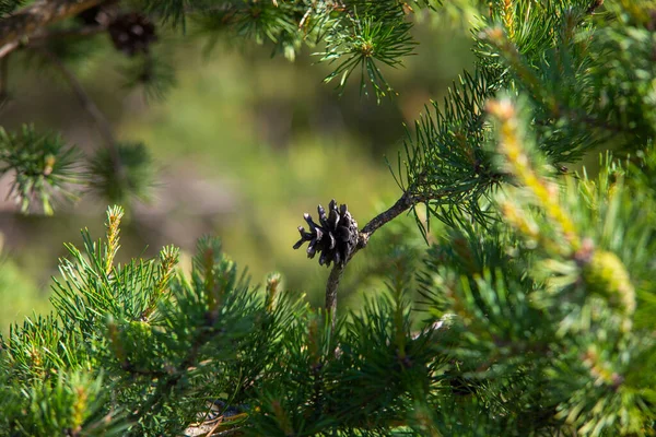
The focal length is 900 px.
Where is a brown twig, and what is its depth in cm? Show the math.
Position in the image: (362, 244)
Endpoints: (326, 310), (410, 188)
Span in the image = √((410 - 326)² + (310 - 188)²) = 148 px
True span ≈ 9.6 cm
Distance = focal length · true span / span in the image = 900 · 9.6 / 148 = 58.4 cm
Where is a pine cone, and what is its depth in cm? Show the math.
Position in the image: (330, 235)
Endpoints: (319, 263), (346, 205)
Span in the image = √((346 - 319)² + (263 - 205)²) = 64 px
True span ≈ 4.0 cm
Distance = focal length · true span / span in the image = 900 · 4.0 / 64 = 56.2 cm
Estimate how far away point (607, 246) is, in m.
0.436
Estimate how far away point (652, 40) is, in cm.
45.5
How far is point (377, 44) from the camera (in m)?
0.603
